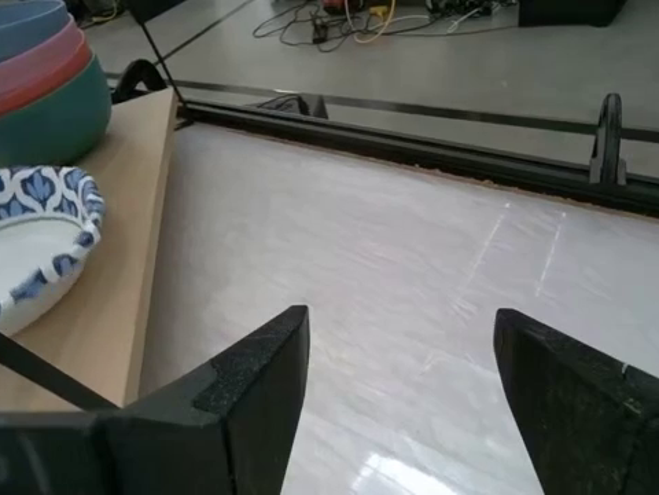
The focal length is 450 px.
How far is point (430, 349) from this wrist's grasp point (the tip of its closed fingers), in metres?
0.172

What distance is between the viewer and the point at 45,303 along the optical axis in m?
0.274

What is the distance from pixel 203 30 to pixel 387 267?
13.524 ft

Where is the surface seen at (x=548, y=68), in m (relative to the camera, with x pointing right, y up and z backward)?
(1.055, 0.863, -2.055)

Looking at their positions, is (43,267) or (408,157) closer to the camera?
(43,267)

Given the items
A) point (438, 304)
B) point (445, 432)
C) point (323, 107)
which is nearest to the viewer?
point (445, 432)

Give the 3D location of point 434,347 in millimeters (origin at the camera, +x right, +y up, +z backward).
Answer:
(65, -61, -269)

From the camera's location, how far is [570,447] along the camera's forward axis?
0.224 ft

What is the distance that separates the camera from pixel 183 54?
12.067 feet

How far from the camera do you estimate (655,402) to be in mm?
57

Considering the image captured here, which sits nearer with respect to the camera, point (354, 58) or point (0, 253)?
point (0, 253)

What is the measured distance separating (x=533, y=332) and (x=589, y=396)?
23 millimetres

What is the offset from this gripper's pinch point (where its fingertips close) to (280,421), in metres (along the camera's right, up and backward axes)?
(-0.029, -0.014, 0.021)

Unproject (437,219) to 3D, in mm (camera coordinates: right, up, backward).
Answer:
(85, 22, -342)

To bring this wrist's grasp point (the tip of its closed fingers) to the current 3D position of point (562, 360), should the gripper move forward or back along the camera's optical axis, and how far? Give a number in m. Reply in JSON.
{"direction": "back", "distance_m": 0.037}

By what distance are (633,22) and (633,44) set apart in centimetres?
23.3

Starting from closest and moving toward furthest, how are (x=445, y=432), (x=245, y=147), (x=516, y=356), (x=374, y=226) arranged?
(x=516, y=356), (x=445, y=432), (x=374, y=226), (x=245, y=147)

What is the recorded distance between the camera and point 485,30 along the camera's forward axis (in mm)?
2506

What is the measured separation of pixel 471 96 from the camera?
6.791ft

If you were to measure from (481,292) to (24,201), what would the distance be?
34.6 cm

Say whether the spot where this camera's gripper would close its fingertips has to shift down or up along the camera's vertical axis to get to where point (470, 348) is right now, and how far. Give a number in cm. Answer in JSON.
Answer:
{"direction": "down", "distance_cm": 4.2}

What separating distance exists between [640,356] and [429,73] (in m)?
2.379

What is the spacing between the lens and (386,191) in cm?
38.2

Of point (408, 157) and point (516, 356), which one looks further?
point (408, 157)

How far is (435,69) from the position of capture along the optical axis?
7.788 feet

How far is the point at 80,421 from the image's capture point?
41mm
